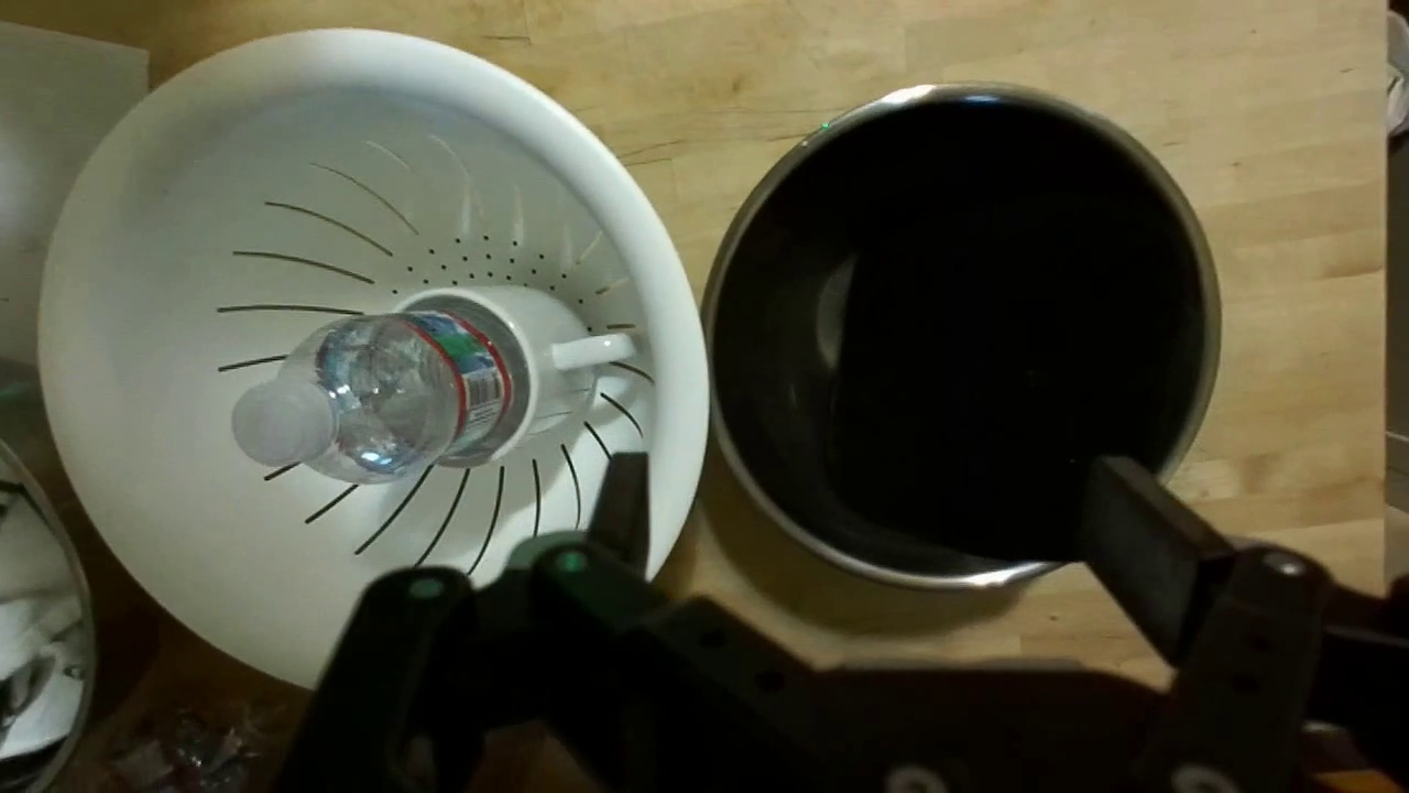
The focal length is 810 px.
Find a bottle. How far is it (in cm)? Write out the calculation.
Pixel: (389, 394)
Endpoints: (362, 316), (395, 478)
Size in the image = sqrt((395 - 362)**2 + (478 - 316)**2) = 165 px
Real size ~ 6.2 cm
Distance from the camera = focal length * real size / size in the image = 810 * 6.2 / 165 = 30.4 cm
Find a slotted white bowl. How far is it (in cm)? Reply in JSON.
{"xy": [345, 172], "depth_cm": 38.4}
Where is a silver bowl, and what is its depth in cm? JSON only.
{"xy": [961, 295], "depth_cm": 38.1}
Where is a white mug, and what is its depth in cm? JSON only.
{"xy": [559, 350], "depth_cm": 37.4}
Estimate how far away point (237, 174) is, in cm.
33.9
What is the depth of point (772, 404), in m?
0.423
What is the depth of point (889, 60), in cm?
42.8
